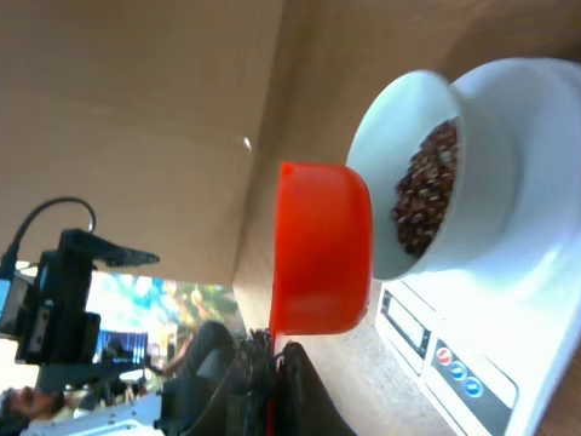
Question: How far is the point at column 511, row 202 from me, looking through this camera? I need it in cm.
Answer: 19.8 cm

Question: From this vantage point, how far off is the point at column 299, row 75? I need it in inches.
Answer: 29.2 in

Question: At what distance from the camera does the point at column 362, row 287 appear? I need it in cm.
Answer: 10.0 cm

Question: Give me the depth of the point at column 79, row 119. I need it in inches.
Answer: 35.8 in

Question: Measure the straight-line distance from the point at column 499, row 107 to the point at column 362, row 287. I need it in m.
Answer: 0.167 m

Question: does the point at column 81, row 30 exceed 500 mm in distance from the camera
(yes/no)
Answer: Yes

